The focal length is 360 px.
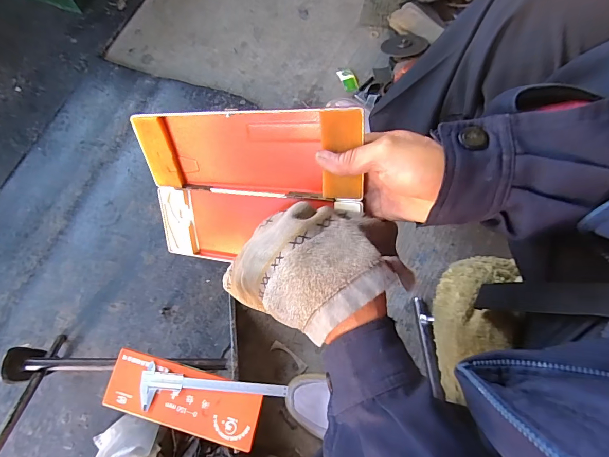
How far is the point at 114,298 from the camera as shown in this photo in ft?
2.254

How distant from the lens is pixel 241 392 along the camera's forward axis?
541 millimetres

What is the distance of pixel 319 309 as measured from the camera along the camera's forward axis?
0.989 feet

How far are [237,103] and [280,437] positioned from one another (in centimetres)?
70.9

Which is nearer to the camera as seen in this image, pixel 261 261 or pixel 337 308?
pixel 337 308

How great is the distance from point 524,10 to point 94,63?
2.914 ft

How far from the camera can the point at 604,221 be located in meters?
0.265

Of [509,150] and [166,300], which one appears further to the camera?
[166,300]

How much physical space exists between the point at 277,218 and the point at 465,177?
16.4 cm

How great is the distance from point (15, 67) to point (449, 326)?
1070 mm

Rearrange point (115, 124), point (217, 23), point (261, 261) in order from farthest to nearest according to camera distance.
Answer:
point (217, 23), point (115, 124), point (261, 261)

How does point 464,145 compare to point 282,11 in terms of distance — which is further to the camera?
point 282,11

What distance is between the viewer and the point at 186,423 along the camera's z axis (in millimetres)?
524

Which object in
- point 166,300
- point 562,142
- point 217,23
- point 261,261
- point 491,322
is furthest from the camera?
point 217,23

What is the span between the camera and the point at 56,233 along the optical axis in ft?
2.347

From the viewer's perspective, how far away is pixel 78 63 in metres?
0.825

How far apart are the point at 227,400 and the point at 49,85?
0.823 m

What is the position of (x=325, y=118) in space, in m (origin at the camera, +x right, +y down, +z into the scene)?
(0.016, -0.094, 0.313)

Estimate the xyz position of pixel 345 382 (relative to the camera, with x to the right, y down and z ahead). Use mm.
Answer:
(31, 122, 291)

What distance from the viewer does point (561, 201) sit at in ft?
0.929

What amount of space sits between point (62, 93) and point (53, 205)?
279 mm

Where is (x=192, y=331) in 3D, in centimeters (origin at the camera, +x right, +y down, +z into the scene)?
(-21.8, 20.0, 67.6)

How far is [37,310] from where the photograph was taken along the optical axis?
0.663 metres
